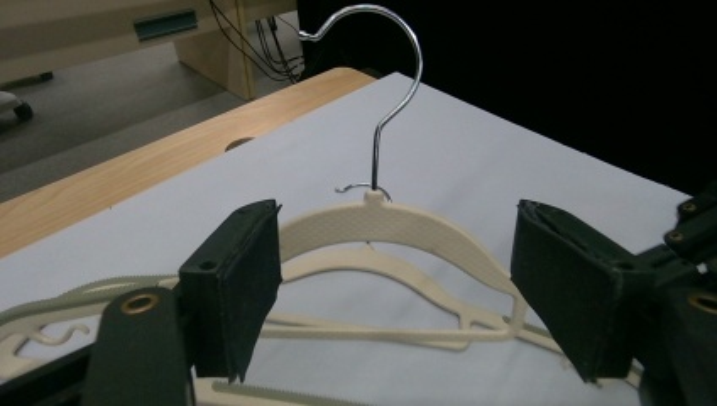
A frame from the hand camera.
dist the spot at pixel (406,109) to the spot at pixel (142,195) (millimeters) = 306
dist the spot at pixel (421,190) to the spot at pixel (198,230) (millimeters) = 200
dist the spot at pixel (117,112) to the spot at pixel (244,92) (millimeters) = 517
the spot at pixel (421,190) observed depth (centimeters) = 35.0
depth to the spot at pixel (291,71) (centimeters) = 176.5
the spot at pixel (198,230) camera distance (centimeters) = 29.6
